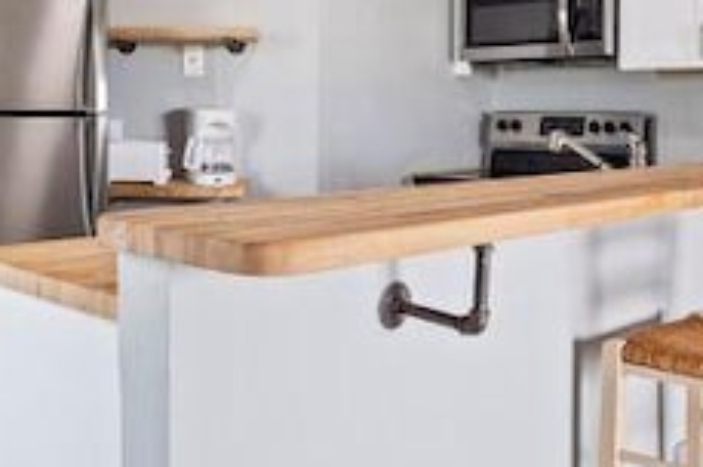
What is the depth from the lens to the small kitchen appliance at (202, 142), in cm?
367.2
